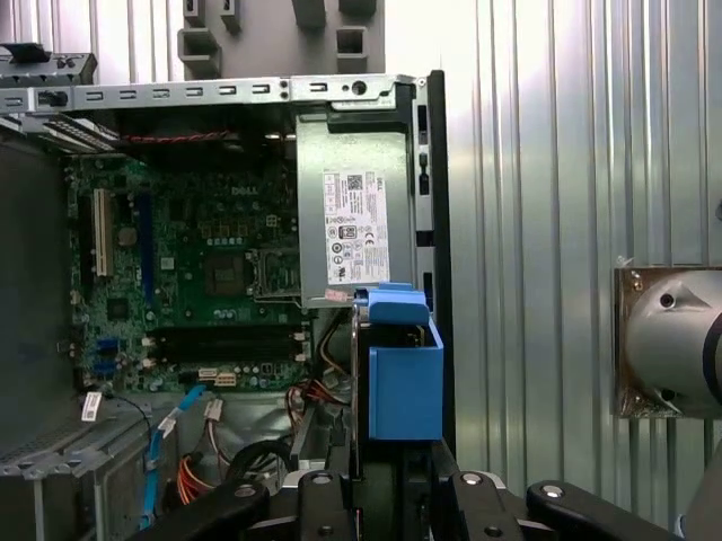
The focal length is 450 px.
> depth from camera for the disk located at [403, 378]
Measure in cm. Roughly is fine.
Around 12 cm.
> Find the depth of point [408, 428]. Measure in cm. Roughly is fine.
Around 12 cm.
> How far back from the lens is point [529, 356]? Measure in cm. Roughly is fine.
Around 47 cm.
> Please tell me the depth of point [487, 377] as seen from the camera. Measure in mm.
Around 469 mm.
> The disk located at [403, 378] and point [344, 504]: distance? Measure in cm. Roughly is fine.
Around 3 cm.
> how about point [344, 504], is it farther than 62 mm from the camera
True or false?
True.
